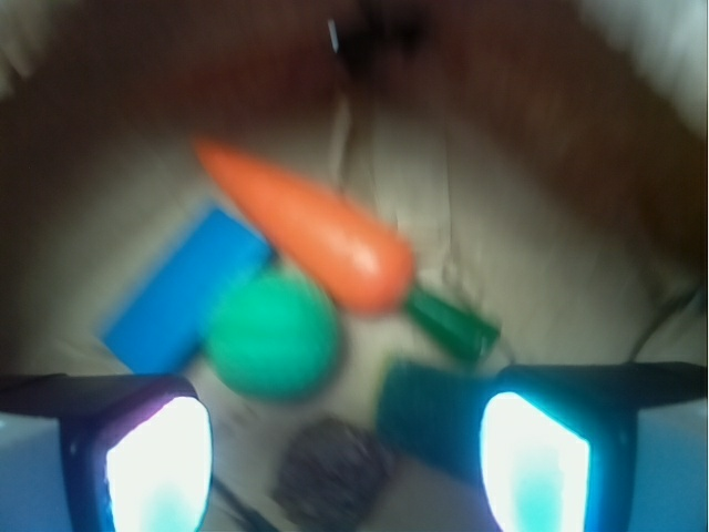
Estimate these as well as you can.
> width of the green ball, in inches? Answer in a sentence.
The physical width of the green ball comes out to 1.6 inches.
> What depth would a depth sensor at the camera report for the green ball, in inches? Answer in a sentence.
The range from the camera to the green ball is 4.2 inches.
